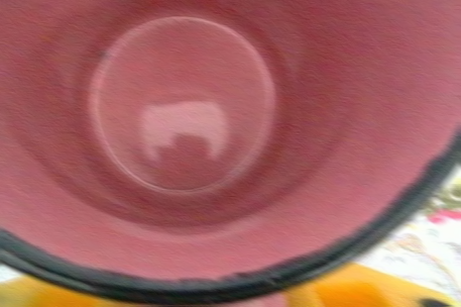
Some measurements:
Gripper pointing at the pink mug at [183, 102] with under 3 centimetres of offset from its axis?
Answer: Yep.
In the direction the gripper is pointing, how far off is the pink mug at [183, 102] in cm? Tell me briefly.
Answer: About 6.1 centimetres along the axis.
